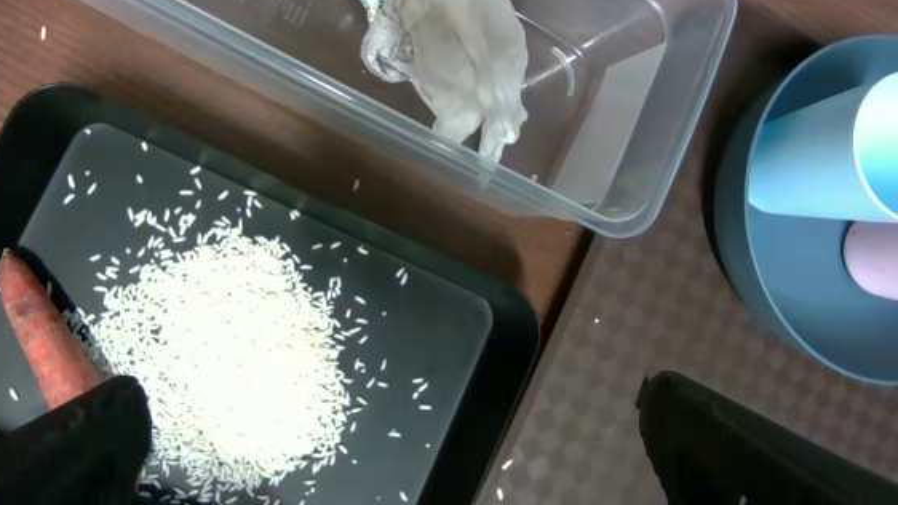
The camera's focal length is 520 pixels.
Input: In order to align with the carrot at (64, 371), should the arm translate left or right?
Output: Confirmed: left.
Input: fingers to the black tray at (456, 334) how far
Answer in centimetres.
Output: About 20.8 centimetres.
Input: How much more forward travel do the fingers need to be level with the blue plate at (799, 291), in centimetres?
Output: About 21.0 centimetres.
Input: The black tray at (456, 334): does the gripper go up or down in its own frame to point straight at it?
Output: It's down.
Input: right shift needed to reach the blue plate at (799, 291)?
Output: Yes
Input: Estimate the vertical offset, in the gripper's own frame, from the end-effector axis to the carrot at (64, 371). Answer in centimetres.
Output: For the arm to point straight at the carrot at (64, 371), its up/down shift in the tool frame is 9.9 centimetres down.
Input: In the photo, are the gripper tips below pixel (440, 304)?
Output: Yes.
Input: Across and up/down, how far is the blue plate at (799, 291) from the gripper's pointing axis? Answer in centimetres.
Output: Move 26.8 centimetres to the right and 11.9 centimetres down.
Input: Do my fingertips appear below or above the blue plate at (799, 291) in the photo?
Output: The fingertips appear below the blue plate at (799, 291) in the photo.
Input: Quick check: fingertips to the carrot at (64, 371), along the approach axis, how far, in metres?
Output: Approx. 0.114 metres.
